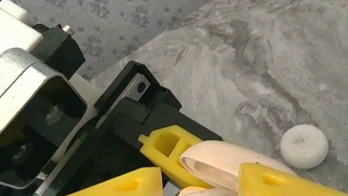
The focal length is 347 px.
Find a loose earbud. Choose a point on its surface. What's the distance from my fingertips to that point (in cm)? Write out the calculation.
Where the fingertips would meet: at (200, 182), depth ≈ 9.3 cm
Loose earbud: at (304, 145), depth ≈ 35.7 cm
Ahead = object depth − fingertip depth = 35.7 − 9.3 = 26.4 cm
Right of the fingertips ≈ 11.0 cm
Down from the fingertips ≈ 6.3 cm
Distance = √(ahead² + right² + down²) = √(26.4² + 11.0² + 6.3²) = 29.3 cm
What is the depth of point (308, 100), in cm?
42.5
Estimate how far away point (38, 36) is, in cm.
13.8
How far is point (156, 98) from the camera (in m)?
0.183
